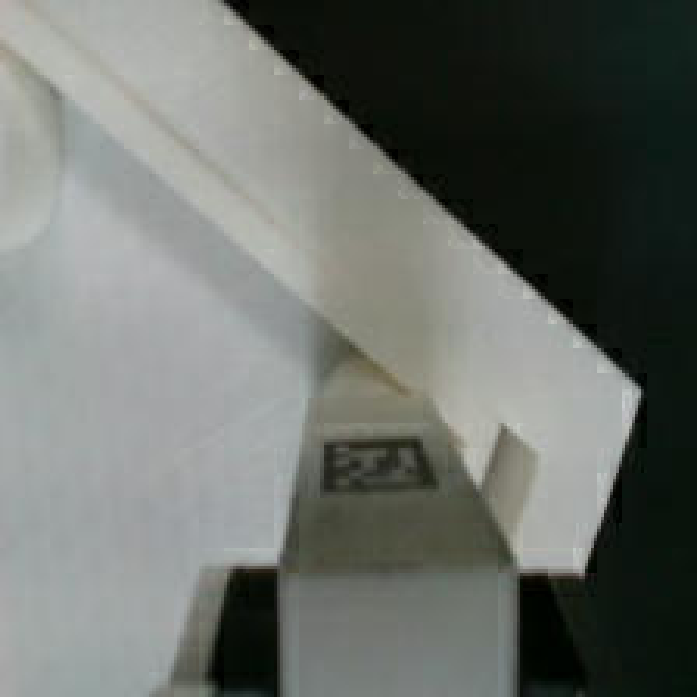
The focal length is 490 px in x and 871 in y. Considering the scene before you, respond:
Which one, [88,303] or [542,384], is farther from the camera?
[88,303]

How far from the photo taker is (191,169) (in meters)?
0.12

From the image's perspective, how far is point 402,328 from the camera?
0.12 metres

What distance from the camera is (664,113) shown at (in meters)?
0.15

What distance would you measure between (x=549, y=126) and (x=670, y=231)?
4.3 centimetres

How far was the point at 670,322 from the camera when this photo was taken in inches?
6.05

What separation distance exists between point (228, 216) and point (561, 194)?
98 mm

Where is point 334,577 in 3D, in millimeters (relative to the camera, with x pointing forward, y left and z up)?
(62, 2, -17)

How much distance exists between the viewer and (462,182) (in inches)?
5.81

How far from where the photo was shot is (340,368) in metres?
0.15

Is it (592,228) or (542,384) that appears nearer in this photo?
(542,384)

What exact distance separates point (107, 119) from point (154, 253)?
0.03 m

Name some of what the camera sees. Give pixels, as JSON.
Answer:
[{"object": "leg", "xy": [359, 378]}]

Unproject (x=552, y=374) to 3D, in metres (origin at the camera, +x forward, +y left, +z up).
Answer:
(0.125, -0.050, -0.005)

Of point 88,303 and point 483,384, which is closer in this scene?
point 483,384

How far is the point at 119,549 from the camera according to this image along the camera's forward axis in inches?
6.24

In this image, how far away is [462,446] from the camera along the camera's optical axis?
0.13 m

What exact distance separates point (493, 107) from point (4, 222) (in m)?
0.14
